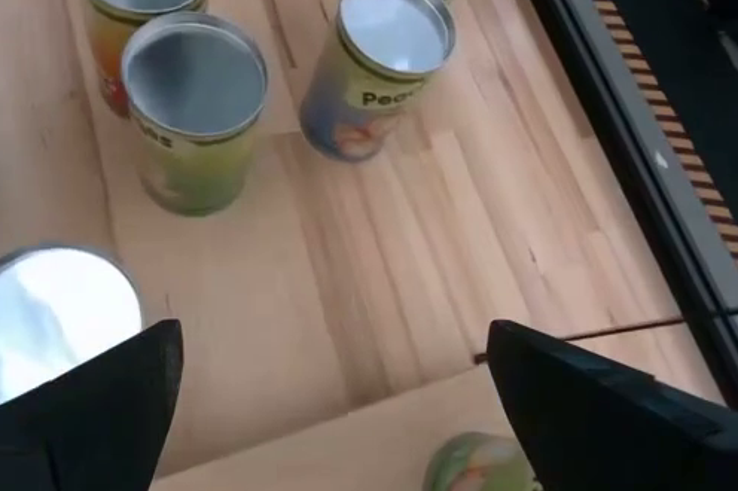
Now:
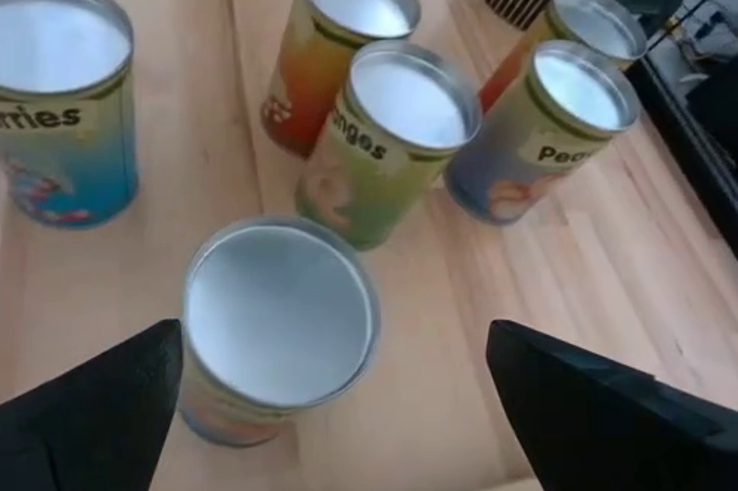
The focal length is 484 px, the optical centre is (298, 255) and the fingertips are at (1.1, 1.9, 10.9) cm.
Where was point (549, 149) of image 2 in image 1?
[370, 94]
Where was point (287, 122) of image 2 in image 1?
[116, 95]
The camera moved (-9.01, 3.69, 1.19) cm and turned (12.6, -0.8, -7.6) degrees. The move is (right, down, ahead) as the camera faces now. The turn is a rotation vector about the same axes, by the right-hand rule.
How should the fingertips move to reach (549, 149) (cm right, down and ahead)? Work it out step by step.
Match in image 1: (370, 94)
Lens distortion: small
With the camera's turn undone = (370, 94) rotated by (-12.6, 0.8, 7.6) degrees = (387, 216)
Disparity in x = 387 − 549 = -162 px
Pixels from centre = 387 − 298 = 89 px
Depth = (focal length × move right − pixels from centre × move ahead) / disparity = (484 × (-9.01) − 89 × 1.19) / (-162) = (-4360.84 − 105.91) / (-162) = -4466.75 / (-162) = 27.6 cm
Right of the camera ≈ 14.5 cm
Down from the camera ≈ -6.1 cm
From the fingertips = (right, down, depth) − fingertips = (14.5, -6.1, 27.6) − (1.1, 1.9, 10.9) = (13.4, -8.0, 16.7) cm
Is that point where the fingertips would close? no
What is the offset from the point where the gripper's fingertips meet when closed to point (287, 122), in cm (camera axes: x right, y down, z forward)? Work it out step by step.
Match in image 1: (116, 95)
Lens distortion: small
With the camera's turn undone = (116, 95) rotated by (-12.6, 0.8, 7.6) degrees = (147, 186)
Disparity in x = 147 − 287 = -140 px
Pixels from centre = 147 − 298 = -151 px
Depth = (focal length × move right − pixels from centre × move ahead) / disparity = (484 × (-9.01) − (-151) × 1.19) / (-140) = (-4360.84 − (-179.69)) / (-140) = -4181.15 / (-140) = 29.9 cm
Right of the camera = (x − centre x) × depth / focal length = (287 − 298) × 29.9 / 484 = -0.7 cm
Down from the camera = (y − centre y) × depth / focal length = (122 − 255) × 29.9 / 484 = -8.2 cm
From the fingertips = (right, down, depth) − fingertips = (-0.7, -8.2, 29.9) − (1.1, 1.9, 10.9) = (-1.8, -10.1, 19.0) cm
Is that point where the fingertips would close? no
